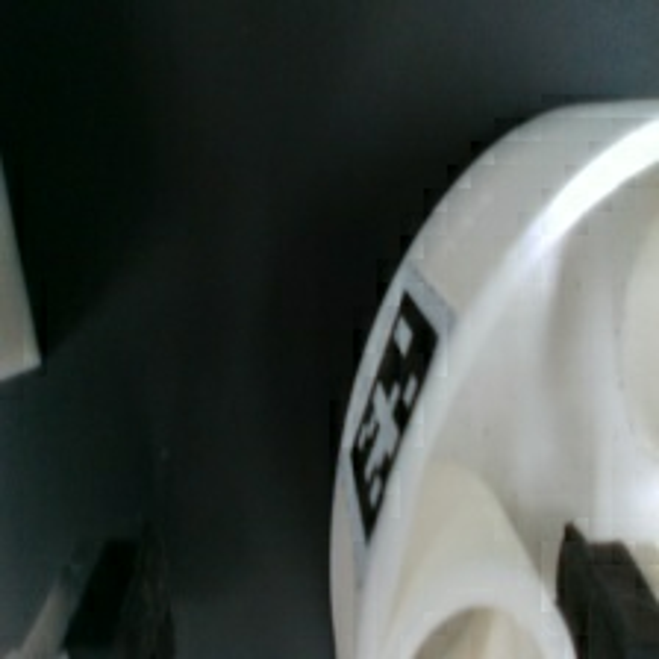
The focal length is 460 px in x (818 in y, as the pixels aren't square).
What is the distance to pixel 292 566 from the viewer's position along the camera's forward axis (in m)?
0.094

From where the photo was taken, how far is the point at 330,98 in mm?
83

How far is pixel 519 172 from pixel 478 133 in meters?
0.018

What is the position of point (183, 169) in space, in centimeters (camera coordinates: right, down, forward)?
(-2.7, -1.5, 8.2)

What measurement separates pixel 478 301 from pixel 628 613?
35mm

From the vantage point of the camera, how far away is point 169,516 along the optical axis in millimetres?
90

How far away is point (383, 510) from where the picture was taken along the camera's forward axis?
0.064 m

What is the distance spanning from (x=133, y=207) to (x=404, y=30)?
51 millimetres

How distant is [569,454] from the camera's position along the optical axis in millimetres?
90

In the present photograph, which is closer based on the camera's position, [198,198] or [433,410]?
[433,410]

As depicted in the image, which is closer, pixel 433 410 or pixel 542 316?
pixel 433 410

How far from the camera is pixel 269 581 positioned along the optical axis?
9.4 centimetres

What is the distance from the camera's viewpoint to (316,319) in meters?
0.088

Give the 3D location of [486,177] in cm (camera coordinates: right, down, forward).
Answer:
(2.6, -1.4, 7.8)

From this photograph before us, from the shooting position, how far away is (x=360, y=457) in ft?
0.258

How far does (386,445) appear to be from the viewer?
7.0 cm

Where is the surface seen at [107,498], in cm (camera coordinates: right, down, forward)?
(-4.3, 1.9, 8.8)

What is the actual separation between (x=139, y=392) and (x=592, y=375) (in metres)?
0.084

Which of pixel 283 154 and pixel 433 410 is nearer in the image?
pixel 433 410

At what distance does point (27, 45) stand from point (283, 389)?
0.054 metres

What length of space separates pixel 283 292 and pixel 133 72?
1.30 inches
